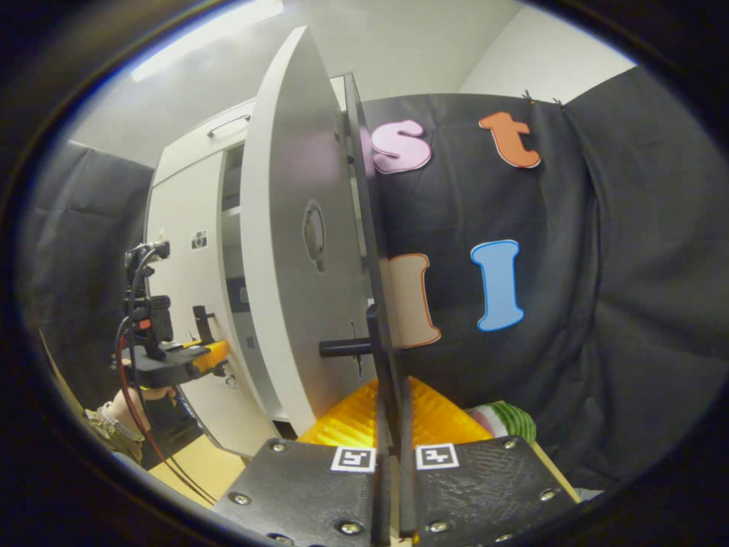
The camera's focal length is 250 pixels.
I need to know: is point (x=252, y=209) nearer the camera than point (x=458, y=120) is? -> yep
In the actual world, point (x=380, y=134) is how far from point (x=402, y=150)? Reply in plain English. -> The actual distance between point (x=380, y=134) and point (x=402, y=150) is close to 2.5 inches.
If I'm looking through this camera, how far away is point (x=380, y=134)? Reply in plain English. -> Point (x=380, y=134) is at a depth of 16.1 inches.
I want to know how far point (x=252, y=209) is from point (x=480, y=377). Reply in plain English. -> Going straight from point (x=252, y=209) to point (x=480, y=377) covers 19.5 inches.
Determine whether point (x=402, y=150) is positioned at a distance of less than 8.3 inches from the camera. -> nope
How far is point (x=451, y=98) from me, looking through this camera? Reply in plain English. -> The camera sees point (x=451, y=98) at a depth of 14.3 inches.
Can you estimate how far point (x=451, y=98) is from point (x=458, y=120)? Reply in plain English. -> Between point (x=458, y=120) and point (x=451, y=98), the distance is 3.0 inches.
